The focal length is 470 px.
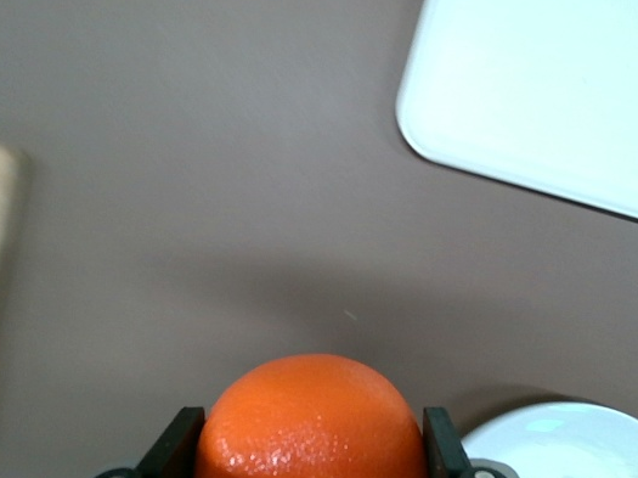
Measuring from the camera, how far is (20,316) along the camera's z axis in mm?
357

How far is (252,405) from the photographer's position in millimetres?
139

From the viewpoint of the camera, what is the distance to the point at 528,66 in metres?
0.336

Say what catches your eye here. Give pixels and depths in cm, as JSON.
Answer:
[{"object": "orange", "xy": [309, 443], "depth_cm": 12.8}]

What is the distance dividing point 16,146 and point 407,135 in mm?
278

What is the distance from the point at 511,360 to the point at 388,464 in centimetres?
27.2

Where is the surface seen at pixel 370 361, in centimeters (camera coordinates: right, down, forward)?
(4.0, 9.6, 36.4)

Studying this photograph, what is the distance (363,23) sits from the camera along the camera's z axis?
334 mm

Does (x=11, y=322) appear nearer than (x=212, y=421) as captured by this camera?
No

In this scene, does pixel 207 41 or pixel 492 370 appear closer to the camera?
pixel 207 41

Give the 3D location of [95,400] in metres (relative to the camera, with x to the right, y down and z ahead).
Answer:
(-0.171, 0.124, 0.366)

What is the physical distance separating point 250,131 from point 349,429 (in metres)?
0.255

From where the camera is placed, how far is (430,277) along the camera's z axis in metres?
0.356

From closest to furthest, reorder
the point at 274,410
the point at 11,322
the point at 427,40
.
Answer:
the point at 274,410 < the point at 427,40 < the point at 11,322

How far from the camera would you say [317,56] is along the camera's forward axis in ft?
1.104

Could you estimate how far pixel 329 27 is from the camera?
33.4 cm

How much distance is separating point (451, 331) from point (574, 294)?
10.1cm

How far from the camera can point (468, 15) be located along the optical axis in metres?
0.331
